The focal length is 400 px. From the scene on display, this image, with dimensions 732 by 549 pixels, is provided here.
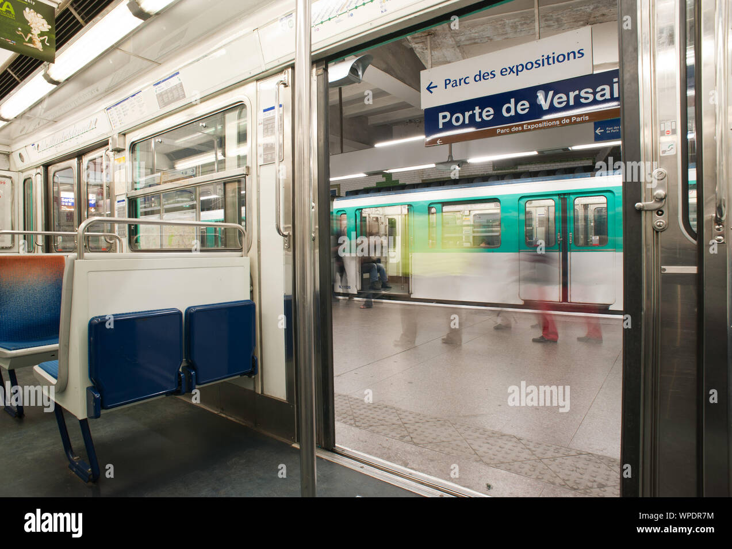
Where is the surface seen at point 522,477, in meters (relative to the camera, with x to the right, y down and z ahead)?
(0.87, 1.12, 2.20)

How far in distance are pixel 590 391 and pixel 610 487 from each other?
5.25ft

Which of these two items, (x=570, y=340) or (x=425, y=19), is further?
(x=570, y=340)

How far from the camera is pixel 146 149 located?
395 centimetres

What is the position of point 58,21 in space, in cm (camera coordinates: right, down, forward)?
(-276, -227, 362)

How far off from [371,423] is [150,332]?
1.64m

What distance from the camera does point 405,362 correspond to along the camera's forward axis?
4547 mm

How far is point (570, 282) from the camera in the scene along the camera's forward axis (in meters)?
6.73

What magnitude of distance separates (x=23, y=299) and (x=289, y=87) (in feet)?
8.30

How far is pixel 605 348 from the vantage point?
16.4 feet

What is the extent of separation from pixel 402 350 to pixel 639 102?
13.1ft

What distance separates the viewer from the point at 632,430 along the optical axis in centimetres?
155

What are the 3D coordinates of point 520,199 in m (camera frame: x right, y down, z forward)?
(2.72, -1.33, 7.04)

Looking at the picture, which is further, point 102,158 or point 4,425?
point 102,158

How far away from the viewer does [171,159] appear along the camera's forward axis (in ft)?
12.4

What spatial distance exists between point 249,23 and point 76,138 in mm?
3303

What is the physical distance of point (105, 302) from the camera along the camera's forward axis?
2070 mm

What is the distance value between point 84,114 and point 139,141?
4.36ft

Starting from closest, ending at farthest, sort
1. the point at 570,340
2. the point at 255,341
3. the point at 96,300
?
the point at 96,300 → the point at 255,341 → the point at 570,340

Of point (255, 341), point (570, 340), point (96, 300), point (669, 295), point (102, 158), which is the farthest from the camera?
point (570, 340)

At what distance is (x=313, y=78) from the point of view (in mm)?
2487

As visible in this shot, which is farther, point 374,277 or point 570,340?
point 374,277

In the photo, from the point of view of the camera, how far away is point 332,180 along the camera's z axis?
12259 mm
